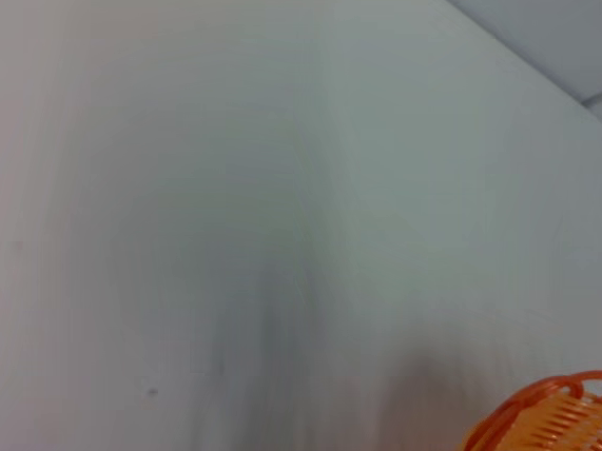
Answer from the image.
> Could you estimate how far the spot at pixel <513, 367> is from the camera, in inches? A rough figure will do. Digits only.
11
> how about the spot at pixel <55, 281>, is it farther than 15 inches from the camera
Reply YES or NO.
NO.
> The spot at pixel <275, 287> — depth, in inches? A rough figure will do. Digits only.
8
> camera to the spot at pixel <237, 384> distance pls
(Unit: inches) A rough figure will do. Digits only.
7
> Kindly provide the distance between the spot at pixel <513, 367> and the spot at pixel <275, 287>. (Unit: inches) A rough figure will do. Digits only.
5
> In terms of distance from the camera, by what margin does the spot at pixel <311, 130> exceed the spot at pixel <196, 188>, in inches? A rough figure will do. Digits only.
2
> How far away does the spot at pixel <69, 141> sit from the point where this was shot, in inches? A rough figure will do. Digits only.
7
